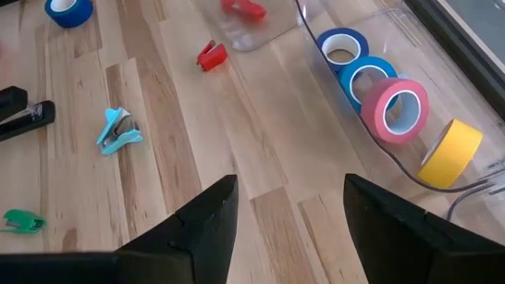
Would you say the black stapler located at (3, 106) is left or right of the gripper?
[A] left
[B] right
A
Determine the axial distance between the fingertips and the yellow tape roll.
[A] 0.127 m
[B] 0.083 m
A
From the fingertips, how far forward (along the gripper axis) is the black stapler located at (3, 106)?
[A] 1.770 m
[B] 0.917 m
[C] 0.246 m
[D] 0.475 m
C
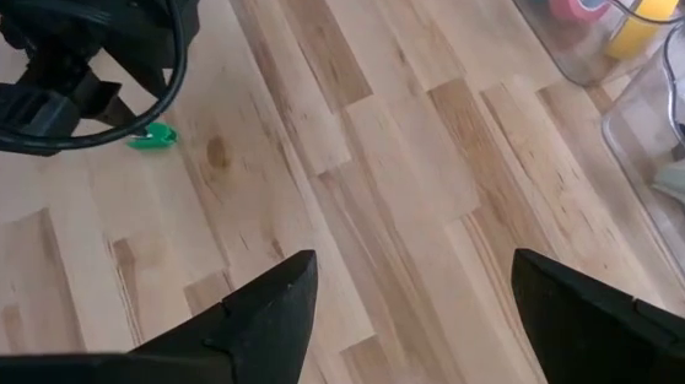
Would you say the yellow tape roll is left or right of the gripper?
[A] left
[B] right
B
Determine the axial distance between the fingertips and the yellow tape roll.
[A] 0.258 m
[B] 0.119 m
A
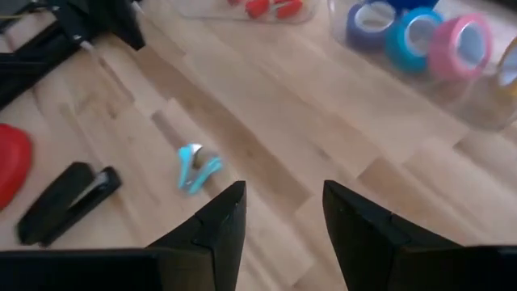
Would you say the blue tape roll located at (406, 49) is left or right of the gripper?
[A] right
[B] left
A
Determine the axial distance between the fingertips and the blue tape roll located at (406, 49).
[A] 0.346 m
[B] 0.599 m
[C] 0.200 m
[D] 0.115 m
C
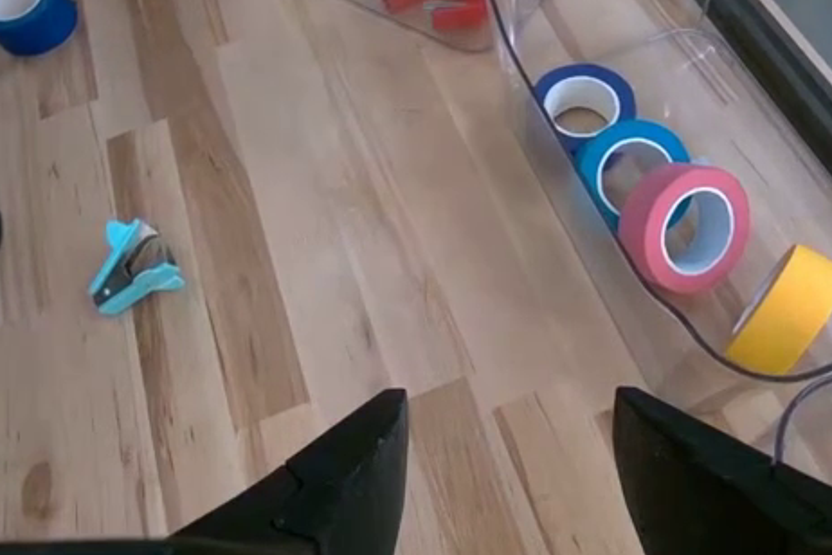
Would you say the teal staple remover located at (137, 272) is left or right of the gripper?
[A] right
[B] left
B
Determine the axial distance between the fingertips and the yellow tape roll.
[A] 0.050 m
[B] 0.134 m
[C] 0.220 m
[D] 0.082 m
B
